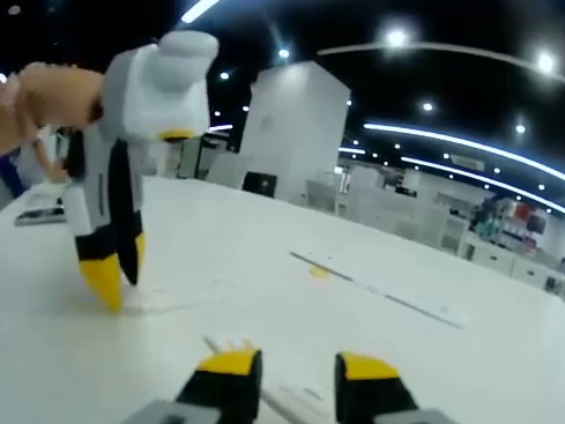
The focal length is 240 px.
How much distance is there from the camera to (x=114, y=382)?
9.2 centimetres

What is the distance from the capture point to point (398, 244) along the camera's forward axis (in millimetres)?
678

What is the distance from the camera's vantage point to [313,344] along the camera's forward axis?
179 mm

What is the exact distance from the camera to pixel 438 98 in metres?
3.076

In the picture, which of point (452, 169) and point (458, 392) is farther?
point (452, 169)

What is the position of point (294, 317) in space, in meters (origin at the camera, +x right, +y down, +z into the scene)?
(0.011, 0.101, 0.218)

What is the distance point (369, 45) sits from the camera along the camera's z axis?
2296mm

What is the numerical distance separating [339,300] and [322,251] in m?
0.194

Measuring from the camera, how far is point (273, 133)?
315.2 cm

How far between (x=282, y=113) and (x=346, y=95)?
48.92 inches

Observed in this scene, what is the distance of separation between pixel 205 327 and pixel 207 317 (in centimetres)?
1.6

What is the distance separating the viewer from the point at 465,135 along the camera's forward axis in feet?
12.224

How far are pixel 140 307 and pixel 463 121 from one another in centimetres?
497.7

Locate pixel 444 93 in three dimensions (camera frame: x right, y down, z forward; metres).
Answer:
(2.471, -1.965, 2.866)

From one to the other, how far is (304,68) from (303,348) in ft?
11.231

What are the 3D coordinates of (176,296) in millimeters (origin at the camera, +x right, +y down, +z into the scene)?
(-106, 80, 213)

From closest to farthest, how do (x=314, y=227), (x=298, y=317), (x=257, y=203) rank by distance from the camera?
(x=298, y=317) → (x=314, y=227) → (x=257, y=203)

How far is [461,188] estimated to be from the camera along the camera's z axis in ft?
14.662

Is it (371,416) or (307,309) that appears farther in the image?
(307,309)

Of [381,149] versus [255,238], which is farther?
[381,149]

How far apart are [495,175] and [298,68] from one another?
4893 millimetres

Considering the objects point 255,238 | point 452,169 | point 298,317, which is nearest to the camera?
point 298,317

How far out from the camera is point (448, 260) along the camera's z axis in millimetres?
594
